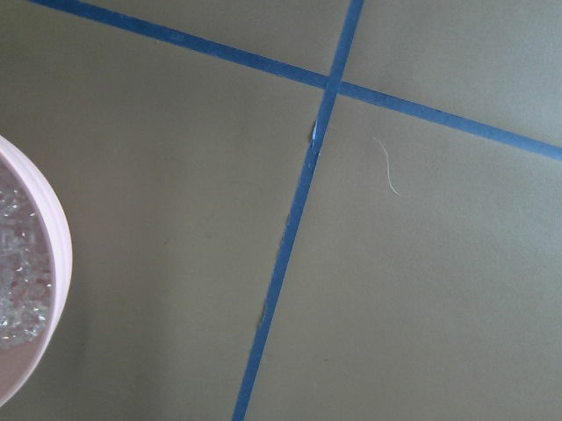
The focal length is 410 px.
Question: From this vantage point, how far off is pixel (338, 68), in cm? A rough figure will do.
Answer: 31 centimeters

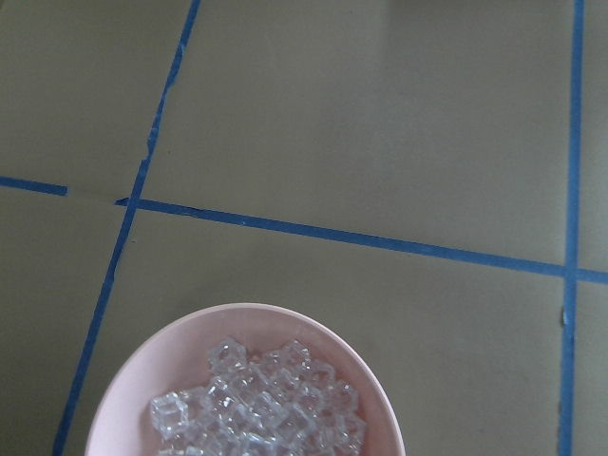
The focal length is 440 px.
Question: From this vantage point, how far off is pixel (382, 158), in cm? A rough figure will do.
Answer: 42 centimeters

